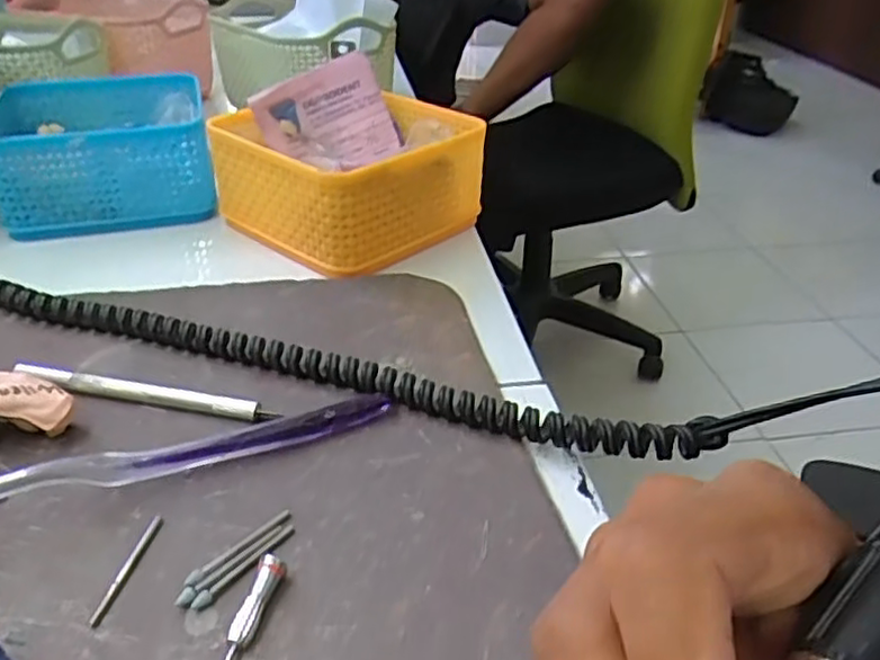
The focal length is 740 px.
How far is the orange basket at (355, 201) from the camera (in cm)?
47.0
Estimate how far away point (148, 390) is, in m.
0.31
